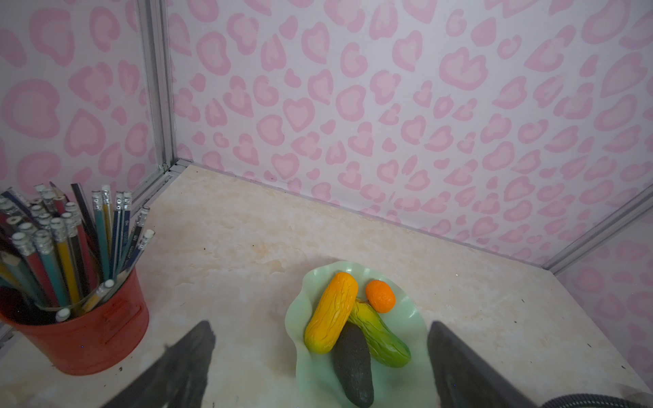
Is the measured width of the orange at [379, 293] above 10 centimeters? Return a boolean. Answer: False
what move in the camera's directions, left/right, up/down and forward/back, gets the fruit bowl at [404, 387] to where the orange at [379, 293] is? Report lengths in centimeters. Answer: 2.2 centimeters to the left, then 10.3 centimeters up, then 5.0 centimeters forward
